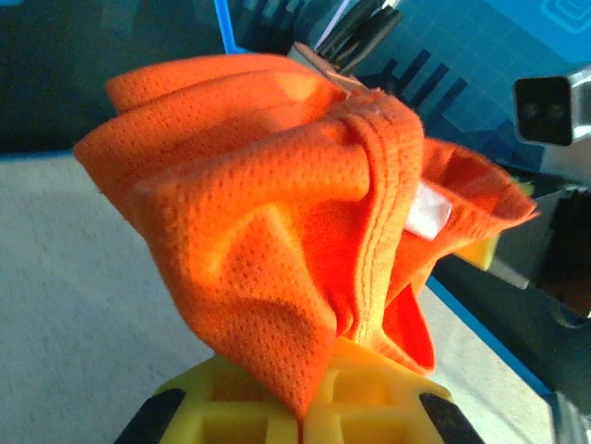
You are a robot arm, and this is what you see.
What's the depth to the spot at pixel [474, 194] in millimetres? 184 millimetres
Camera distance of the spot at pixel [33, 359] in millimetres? 253 millimetres
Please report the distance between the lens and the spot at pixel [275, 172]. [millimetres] 56 millimetres
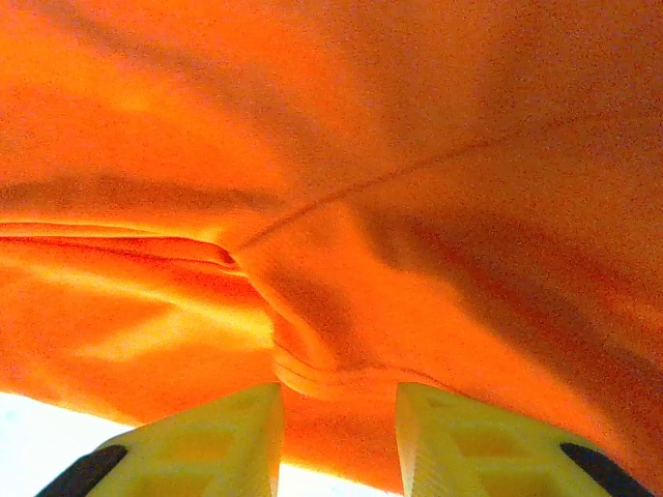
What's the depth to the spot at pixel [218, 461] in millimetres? 61 millimetres
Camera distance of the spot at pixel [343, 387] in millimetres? 146 millimetres
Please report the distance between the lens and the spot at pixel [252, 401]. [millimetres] 80 millimetres
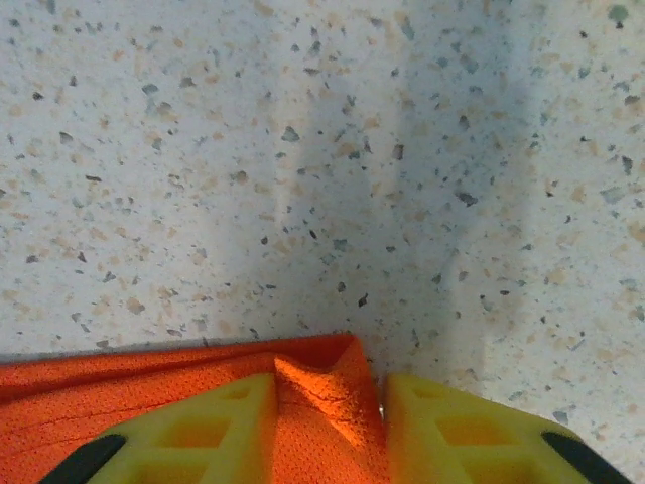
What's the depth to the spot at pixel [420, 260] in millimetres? 89 millimetres
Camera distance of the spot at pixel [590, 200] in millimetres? 86 millimetres
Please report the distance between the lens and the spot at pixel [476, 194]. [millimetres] 86 millimetres
